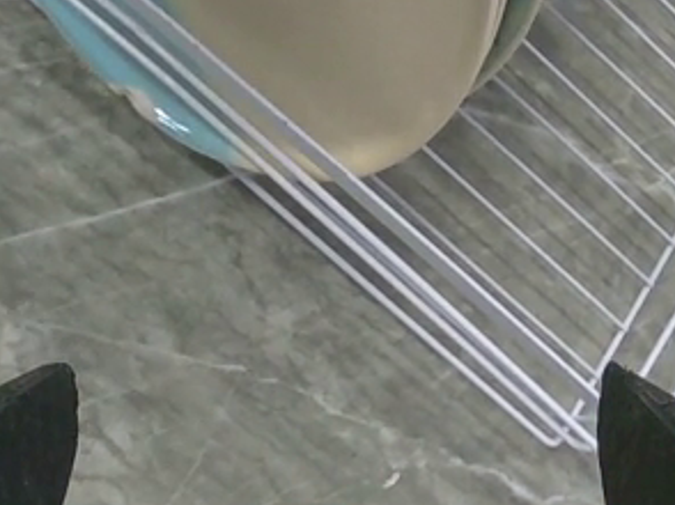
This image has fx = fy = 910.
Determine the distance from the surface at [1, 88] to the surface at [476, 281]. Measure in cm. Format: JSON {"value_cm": 23.5}
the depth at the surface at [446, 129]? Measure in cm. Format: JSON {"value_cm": 46.2}
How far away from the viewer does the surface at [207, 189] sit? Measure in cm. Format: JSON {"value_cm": 41.4}
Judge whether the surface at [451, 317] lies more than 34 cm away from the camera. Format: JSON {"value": true}
